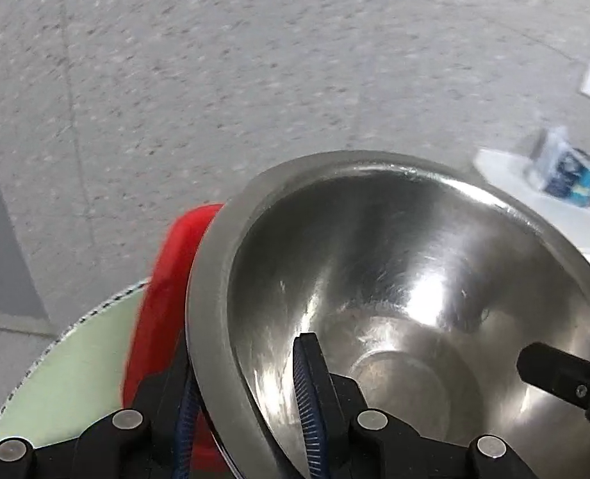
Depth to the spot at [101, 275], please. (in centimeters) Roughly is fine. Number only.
93
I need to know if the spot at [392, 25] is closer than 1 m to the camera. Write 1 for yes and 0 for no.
1
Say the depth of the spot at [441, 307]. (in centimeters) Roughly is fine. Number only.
19
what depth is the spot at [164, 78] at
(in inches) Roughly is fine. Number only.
25
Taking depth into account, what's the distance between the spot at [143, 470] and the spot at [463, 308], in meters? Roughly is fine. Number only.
0.17
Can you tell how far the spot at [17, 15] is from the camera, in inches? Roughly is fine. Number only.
19
